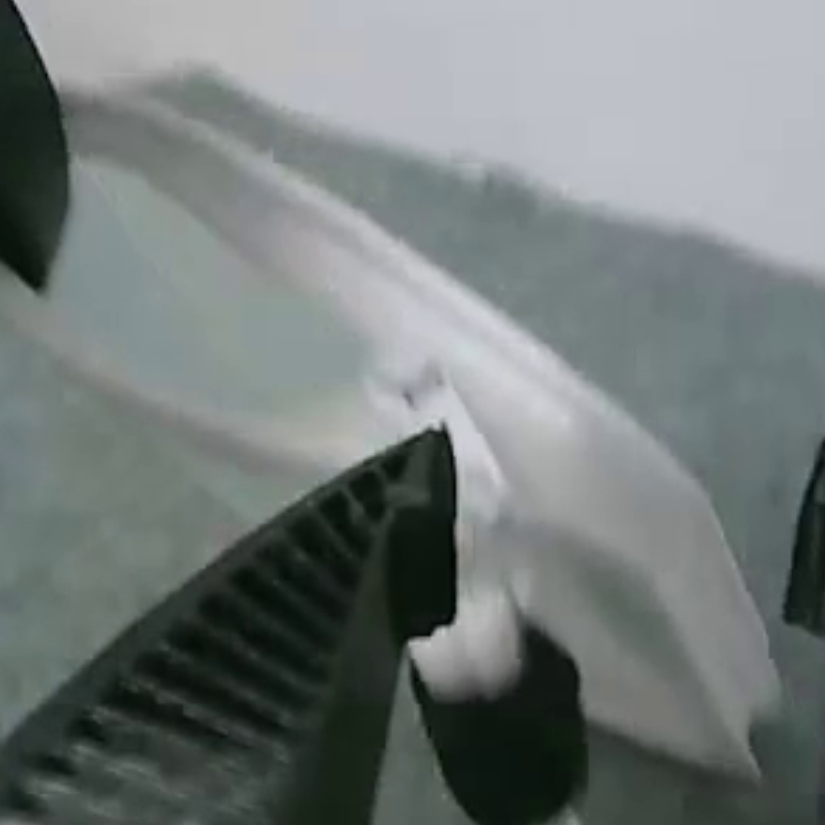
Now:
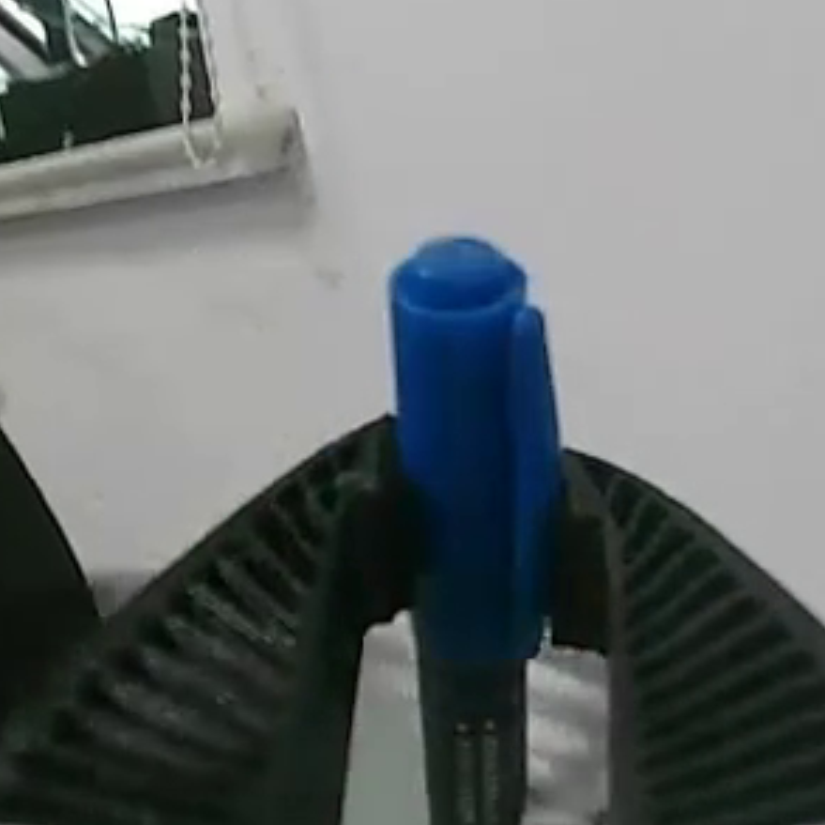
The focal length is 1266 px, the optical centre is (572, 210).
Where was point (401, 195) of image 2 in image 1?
out of view
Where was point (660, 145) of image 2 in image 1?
out of view
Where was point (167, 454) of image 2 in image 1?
out of view
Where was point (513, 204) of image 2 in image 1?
out of view
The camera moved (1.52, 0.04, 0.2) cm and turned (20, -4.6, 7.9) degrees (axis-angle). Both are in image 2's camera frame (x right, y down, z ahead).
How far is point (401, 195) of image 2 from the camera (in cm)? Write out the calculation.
Match in image 1: out of view, so can't triangulate
Depth by eye ≈ 60.0 cm
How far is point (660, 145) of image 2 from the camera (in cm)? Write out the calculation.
Match in image 1: out of view, so can't triangulate
Depth by eye ≈ 50.4 cm
